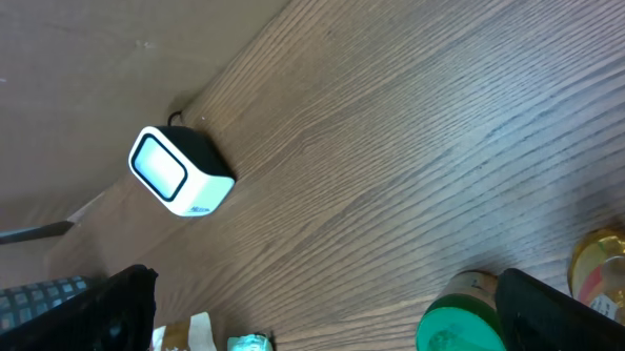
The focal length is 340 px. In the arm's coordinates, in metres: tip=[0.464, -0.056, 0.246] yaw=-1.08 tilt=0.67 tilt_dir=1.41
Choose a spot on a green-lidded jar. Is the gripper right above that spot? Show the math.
Green-lidded jar: pixel (459, 325)
Spot straight below the gripper: (481, 190)
Error right in the image ≈ 0.000 m
Error up in the image ≈ -0.089 m
Image right, in the arm's axes = (cos(yaw), sin(yaw)) = (cos(-1.08), sin(-1.08)) = (0.471, -0.882)
Image up, in the arm's axes = (-sin(yaw), cos(yaw)) = (0.882, 0.471)
Move = error right * image right + error up * image up = 0.000 * (0.471, -0.882) + (-0.089) * (0.882, 0.471) = (-0.078, -0.042) m
New position = tip + move = (0.464, -0.056) + (-0.078, -0.042) = (0.386, -0.098) m
Distance to move = sqrt((-0.078)^2 + (-0.042)^2) = 0.089 m
Lined up (within 0.02 m)? 0.089 >= 0.02, so no
